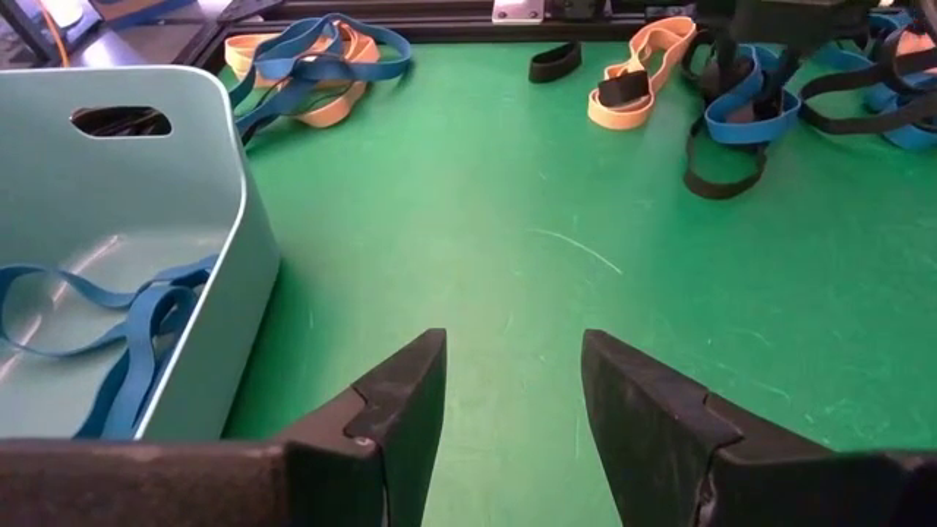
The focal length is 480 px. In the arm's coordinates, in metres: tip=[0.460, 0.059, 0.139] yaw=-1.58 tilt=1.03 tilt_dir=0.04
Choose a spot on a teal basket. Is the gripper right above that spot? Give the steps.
Teal basket: at (125, 205)
Going straight down, the gripper lands at: (519, 500)
Gap right in the picture: about -0.251 m
Gap up in the picture: about 0.175 m
Picture right, in the arm's axes = (cos(yaw), sin(yaw)) = (cos(-1.58), sin(-1.58)) = (-0.009, -1.000)
Picture up, in the arm's axes = (-sin(yaw), cos(yaw)) = (1.000, -0.009)
Move = gap right * picture right + gap up * picture up = -0.251 * (-0.009, -1.000) + 0.175 * (1.000, -0.009) = (0.177, 0.249) m
Target = tip + move = (0.460, 0.059) + (0.177, 0.249) = (0.637, 0.308) m
Length of the move = sqrt(0.177^2 + 0.249^2) = 0.305 m
Lined up (within 0.02 m)? 0.305 >= 0.02, so no
